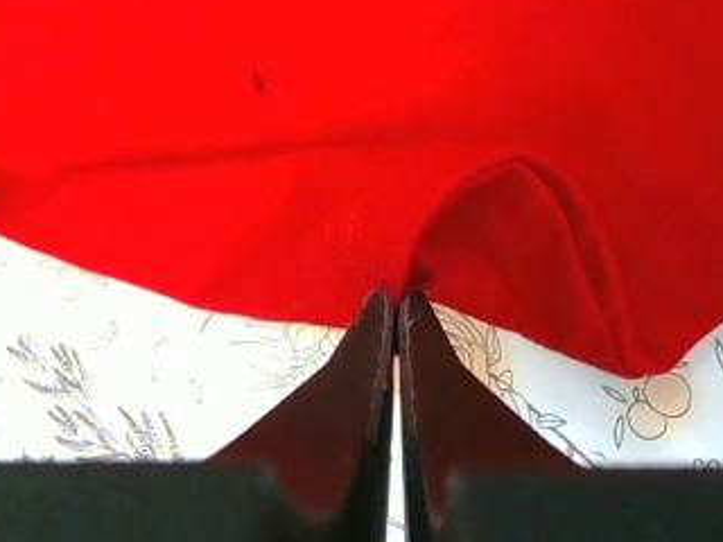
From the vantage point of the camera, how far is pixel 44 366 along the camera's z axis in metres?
0.259

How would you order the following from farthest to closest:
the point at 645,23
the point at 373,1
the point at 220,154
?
1. the point at 220,154
2. the point at 373,1
3. the point at 645,23

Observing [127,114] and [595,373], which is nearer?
[595,373]

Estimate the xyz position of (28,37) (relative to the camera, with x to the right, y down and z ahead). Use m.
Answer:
(-0.090, -0.063, 0.238)

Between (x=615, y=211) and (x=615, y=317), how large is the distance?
2.2 cm

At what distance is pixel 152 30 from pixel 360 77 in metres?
0.058

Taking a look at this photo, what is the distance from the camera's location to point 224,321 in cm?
23.2

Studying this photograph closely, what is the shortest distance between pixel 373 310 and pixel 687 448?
0.092 m

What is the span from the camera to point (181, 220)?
0.227 metres

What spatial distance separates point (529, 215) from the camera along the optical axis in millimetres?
189

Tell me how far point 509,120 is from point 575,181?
0.019 meters

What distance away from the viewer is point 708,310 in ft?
0.590

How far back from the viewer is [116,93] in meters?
0.230

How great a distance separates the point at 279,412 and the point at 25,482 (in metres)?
0.061

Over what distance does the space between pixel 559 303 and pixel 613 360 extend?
16 millimetres

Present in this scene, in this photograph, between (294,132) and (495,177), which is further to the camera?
(294,132)

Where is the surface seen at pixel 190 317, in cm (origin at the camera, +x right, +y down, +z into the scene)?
(-4.4, 1.2, 23.6)

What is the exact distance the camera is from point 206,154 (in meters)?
0.222

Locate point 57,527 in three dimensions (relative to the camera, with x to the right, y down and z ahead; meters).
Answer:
(-0.011, 0.009, 0.034)

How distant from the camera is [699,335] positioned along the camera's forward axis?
0.182 meters

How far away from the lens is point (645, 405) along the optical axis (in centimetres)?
19.1

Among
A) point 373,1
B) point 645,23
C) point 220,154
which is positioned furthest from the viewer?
point 220,154
